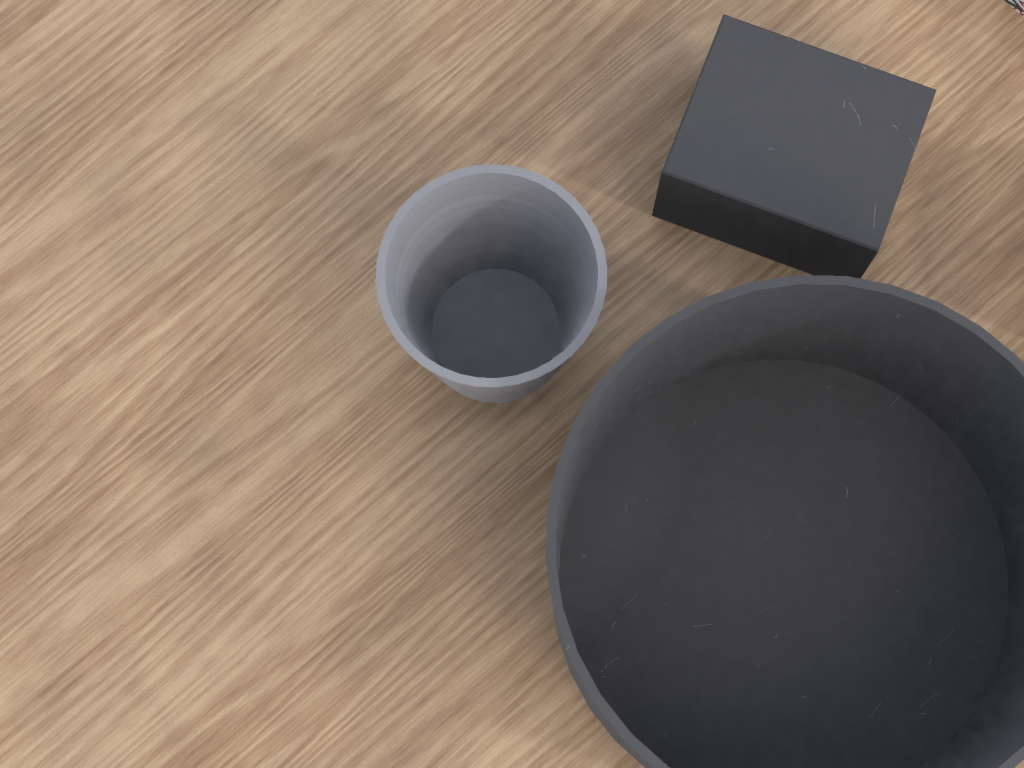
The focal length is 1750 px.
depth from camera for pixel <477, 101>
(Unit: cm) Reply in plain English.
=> About 66.3 cm from the camera.
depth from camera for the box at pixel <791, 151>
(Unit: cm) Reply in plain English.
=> About 60.5 cm from the camera.
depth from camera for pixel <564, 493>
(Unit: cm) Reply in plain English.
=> About 56.2 cm from the camera.
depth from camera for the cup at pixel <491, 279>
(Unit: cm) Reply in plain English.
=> About 64.3 cm from the camera.
